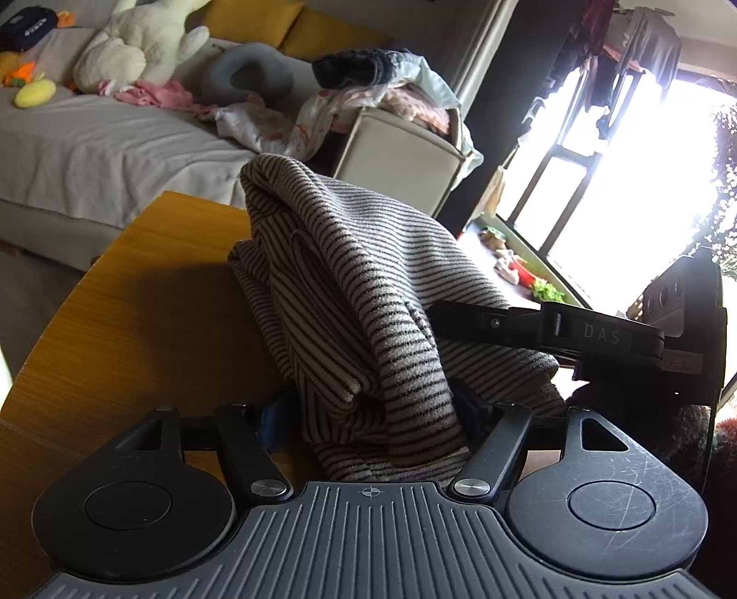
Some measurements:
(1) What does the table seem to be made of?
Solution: It seems to be made of wood.
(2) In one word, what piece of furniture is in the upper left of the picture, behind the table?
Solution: Sofa
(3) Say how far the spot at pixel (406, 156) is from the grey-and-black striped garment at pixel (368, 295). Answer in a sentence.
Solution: The Euclidean distance from the spot at pixel (406, 156) to the grey-and-black striped garment at pixel (368, 295) measures 24.4in.
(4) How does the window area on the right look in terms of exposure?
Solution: Very bright and overexposed
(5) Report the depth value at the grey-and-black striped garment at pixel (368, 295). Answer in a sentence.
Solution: Relative to the camera, the grey-and-black striped garment at pixel (368, 295) sits at a depth of 4.4in.
